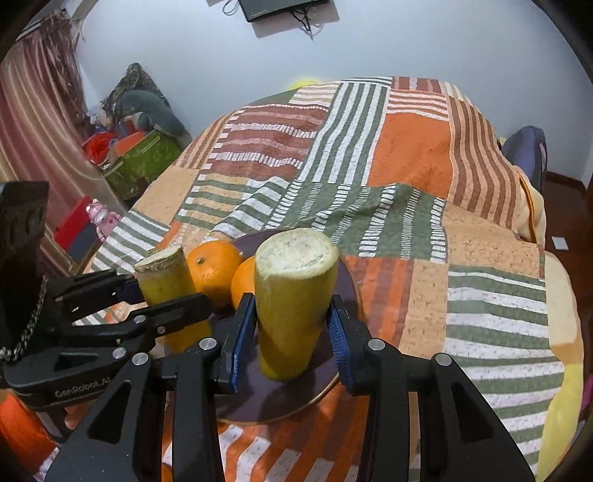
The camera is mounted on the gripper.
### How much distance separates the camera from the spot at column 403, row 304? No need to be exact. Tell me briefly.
Approximately 163mm.

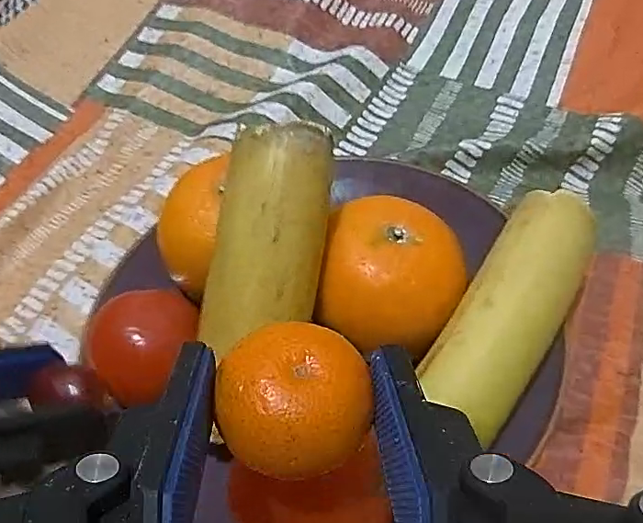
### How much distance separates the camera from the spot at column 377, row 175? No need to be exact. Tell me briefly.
Approximately 265mm.

